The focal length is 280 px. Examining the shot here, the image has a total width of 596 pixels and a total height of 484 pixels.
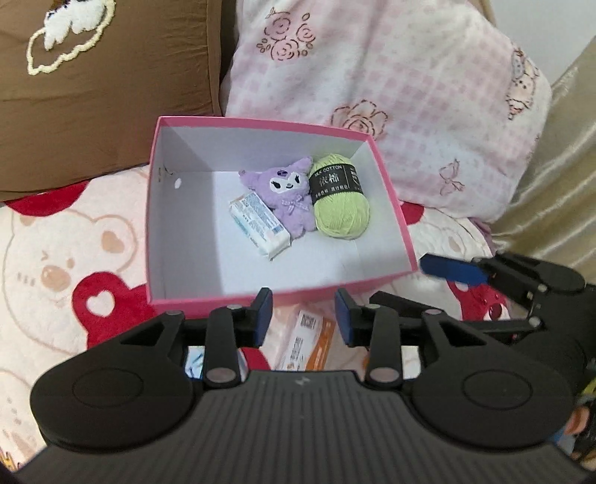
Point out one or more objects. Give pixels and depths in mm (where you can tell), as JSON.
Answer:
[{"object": "orange-and-white packet", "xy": [309, 343], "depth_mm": 307}, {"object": "bedspread", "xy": [56, 261]}, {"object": "brown pillow", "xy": [112, 93], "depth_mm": 243}, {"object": "white tissue packet", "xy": [260, 223], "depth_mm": 353}, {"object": "pink checked pillow", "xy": [410, 93], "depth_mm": 355}, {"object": "purple plush toy", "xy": [286, 197], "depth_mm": 369}]

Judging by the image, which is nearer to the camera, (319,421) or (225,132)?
(319,421)

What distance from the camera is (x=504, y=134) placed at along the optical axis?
402 mm

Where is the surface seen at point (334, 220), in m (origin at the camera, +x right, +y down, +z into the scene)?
(0.044, -0.012, 0.361)

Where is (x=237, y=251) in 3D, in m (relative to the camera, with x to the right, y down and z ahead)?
(-0.081, 0.027, 0.351)

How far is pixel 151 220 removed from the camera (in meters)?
0.242

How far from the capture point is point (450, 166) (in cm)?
43.8

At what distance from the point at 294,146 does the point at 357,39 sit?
17.2 cm

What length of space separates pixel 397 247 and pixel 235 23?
0.374 m

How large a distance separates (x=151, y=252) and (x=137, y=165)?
187mm

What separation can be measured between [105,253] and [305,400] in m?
0.339

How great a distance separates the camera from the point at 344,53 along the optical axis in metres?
0.304

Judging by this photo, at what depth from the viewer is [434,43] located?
293 millimetres

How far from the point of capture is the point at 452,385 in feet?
0.167

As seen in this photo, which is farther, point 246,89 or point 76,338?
point 246,89

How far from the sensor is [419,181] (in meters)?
0.456

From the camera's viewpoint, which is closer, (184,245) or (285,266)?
(184,245)

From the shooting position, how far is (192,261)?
0.324 m
